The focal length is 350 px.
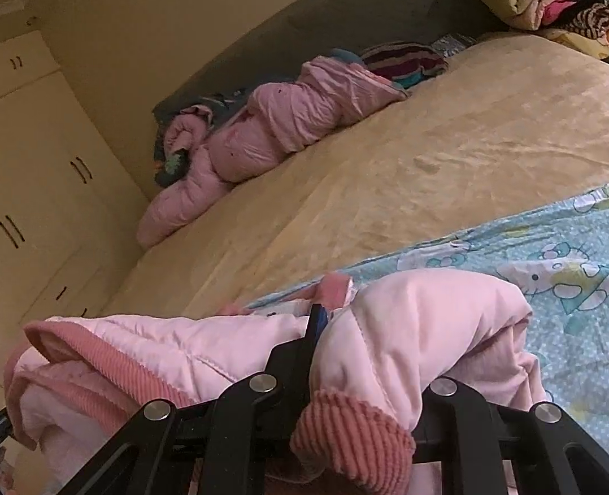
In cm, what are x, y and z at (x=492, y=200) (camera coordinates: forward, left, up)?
(41.7, -25.3, 6.2)

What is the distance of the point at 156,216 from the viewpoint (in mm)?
1453

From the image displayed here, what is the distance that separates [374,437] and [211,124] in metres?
1.62

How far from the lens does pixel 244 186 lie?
4.425 ft

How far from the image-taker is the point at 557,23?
796mm

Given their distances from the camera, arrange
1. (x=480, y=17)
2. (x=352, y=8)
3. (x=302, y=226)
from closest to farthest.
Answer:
(x=302, y=226), (x=480, y=17), (x=352, y=8)

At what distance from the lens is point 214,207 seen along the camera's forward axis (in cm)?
140.0

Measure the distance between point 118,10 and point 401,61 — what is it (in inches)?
84.14

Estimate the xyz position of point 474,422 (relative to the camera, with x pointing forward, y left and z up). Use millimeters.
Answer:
(61, -35, -39)

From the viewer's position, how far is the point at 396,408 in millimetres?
67

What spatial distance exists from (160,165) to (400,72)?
3.980 feet

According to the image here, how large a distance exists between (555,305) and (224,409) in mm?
300

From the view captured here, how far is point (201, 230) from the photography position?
4.035ft

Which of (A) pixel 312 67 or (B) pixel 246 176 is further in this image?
(B) pixel 246 176

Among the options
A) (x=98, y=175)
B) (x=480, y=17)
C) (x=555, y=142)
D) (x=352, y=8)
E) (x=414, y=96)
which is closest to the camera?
(x=555, y=142)

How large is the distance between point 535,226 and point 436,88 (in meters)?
0.78

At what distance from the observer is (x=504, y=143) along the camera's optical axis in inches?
19.76

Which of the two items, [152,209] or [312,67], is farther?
[152,209]

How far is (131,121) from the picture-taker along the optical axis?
2.32 meters

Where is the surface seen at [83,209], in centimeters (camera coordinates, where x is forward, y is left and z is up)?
(220.6, 167.0, 25.6)

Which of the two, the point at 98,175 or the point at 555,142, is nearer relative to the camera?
the point at 555,142

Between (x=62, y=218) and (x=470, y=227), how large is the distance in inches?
100.56

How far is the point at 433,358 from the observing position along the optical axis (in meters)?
0.08
